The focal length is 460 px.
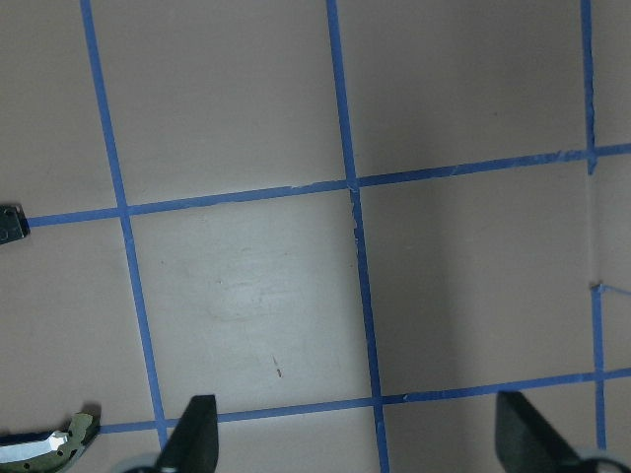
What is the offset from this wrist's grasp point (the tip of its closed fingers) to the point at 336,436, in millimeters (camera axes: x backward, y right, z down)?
(-348, 7, 165)

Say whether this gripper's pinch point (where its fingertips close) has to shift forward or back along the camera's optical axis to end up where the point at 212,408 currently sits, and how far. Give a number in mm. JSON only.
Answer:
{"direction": "back", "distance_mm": 21}

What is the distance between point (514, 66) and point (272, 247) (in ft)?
0.990

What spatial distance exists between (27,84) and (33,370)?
0.998ft

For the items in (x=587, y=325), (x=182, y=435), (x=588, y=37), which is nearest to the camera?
(x=182, y=435)

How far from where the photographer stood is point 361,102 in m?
0.455

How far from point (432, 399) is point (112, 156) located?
426 mm

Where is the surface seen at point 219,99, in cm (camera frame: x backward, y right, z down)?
(-45.6, -10.0, -13.7)

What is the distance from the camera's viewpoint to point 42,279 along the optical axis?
484 millimetres

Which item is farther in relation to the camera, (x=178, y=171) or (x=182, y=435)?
(x=178, y=171)

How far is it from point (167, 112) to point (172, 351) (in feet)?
0.827

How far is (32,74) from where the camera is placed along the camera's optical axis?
0.453m

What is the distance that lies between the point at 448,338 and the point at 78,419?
0.408 metres

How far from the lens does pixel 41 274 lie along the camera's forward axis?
48.4cm

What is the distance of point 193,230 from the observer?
0.476 metres

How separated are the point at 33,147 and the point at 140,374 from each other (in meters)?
0.264

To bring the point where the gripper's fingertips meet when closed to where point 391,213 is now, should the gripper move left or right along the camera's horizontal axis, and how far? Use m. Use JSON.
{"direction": "right", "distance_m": 0.063}

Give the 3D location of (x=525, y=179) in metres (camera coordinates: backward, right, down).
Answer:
(-0.465, 0.209, -0.057)

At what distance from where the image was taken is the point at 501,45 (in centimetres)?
44.6

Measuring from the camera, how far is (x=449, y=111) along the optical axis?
1.494 ft

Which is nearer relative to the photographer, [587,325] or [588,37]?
[588,37]

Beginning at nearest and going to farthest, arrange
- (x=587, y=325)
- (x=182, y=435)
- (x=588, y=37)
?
(x=182, y=435) → (x=588, y=37) → (x=587, y=325)

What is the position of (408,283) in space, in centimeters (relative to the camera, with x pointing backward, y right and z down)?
(-48.2, 9.4, 5.0)

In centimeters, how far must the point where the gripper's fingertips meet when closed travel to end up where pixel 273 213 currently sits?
32.8

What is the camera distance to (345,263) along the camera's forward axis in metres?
0.480

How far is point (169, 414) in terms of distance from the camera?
506mm

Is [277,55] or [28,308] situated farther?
[28,308]
